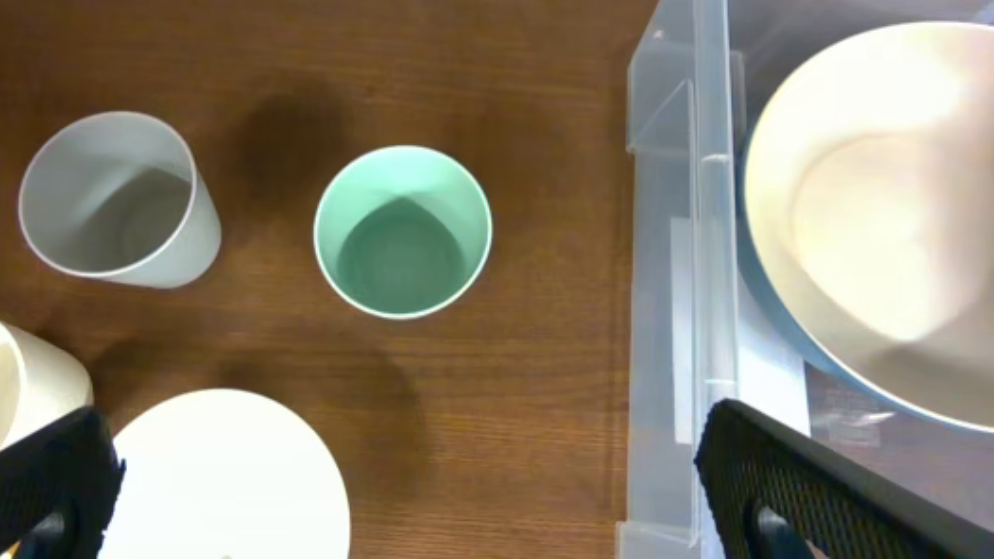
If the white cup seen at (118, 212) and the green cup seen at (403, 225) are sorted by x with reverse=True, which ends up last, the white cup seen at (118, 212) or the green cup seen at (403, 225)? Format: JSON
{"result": "the white cup"}
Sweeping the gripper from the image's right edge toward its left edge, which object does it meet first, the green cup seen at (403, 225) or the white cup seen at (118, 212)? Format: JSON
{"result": "the green cup"}
